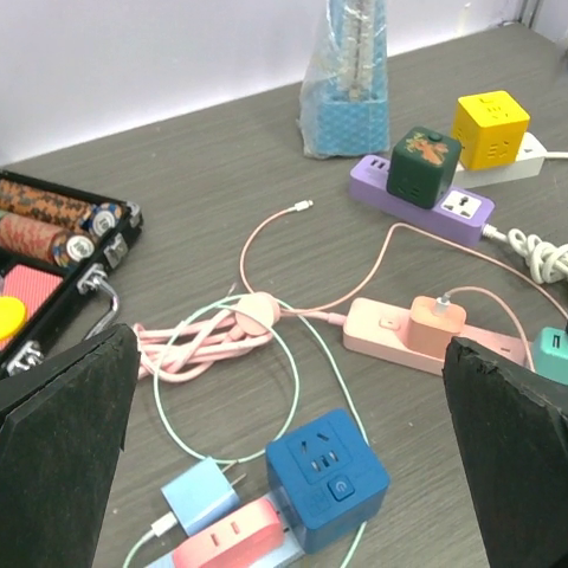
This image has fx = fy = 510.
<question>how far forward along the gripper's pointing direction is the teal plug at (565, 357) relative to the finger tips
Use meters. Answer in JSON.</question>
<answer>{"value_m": 0.119}</answer>
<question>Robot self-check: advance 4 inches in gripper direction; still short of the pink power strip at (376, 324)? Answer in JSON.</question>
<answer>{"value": true}</answer>
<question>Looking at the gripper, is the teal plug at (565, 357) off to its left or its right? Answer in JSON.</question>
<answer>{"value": "right"}</answer>
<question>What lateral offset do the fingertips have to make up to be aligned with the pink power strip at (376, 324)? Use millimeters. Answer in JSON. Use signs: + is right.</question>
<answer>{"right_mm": 70}</answer>
